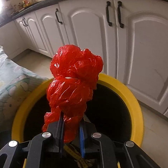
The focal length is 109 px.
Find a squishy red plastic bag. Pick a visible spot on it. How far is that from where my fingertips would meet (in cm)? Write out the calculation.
Where the fingertips would meet: pixel (72, 117), depth ≈ 12.9 cm
Squishy red plastic bag: pixel (74, 88), depth ≈ 10.8 cm
Forward = object depth − fingertip depth = 10.8 − 12.9 = -2.1 cm
Right of the fingertips ≈ 0.2 cm
Down from the fingertips ≈ -3.6 cm
Total distance = √(forward² + right² + down²) = √((-2.1)² + 0.2² + (-3.6)²) = 4.2 cm
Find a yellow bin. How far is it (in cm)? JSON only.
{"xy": [134, 99], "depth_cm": 18.9}
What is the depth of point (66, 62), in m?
0.125
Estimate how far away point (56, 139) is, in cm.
7.8
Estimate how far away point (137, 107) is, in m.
0.176
